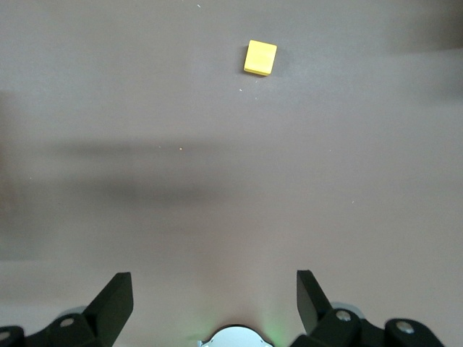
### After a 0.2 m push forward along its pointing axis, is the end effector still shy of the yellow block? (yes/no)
yes

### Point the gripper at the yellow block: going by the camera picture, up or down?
up

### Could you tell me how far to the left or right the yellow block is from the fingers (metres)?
0.064 m right

